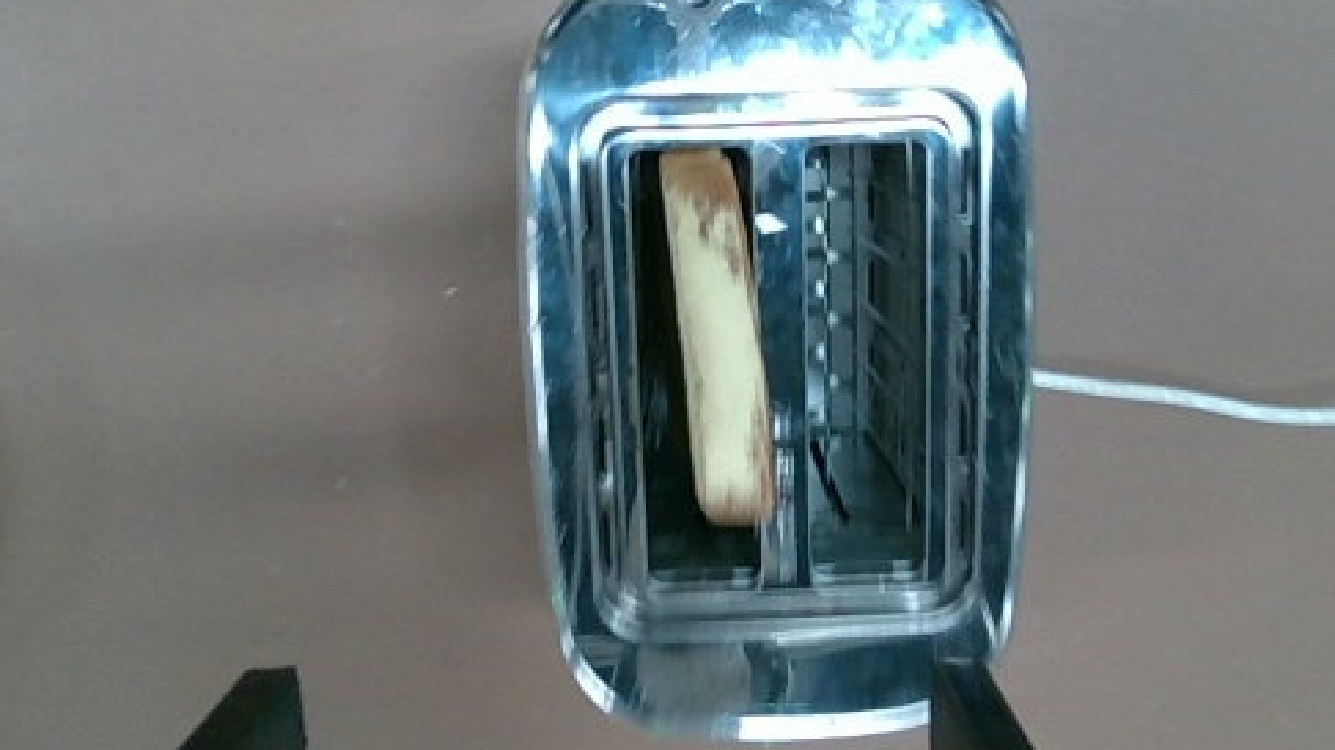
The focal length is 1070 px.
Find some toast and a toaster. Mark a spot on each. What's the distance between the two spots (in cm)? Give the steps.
Toast: pixel (718, 333), depth ~ 29.4 cm
Toaster: pixel (765, 39), depth ~ 30.3 cm
Offset in the image plane ~ 8.5 cm
Depth offset = 30.3 - 29.4 = 0.9 cm
Straight-line distance = sqrt(offset in the image plane**2 + depth offset**2) = sqrt(8.5**2 + 0.9**2) = 8.5 cm
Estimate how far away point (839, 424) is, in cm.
40.6
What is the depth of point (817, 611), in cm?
33.7
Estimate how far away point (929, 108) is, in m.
0.309
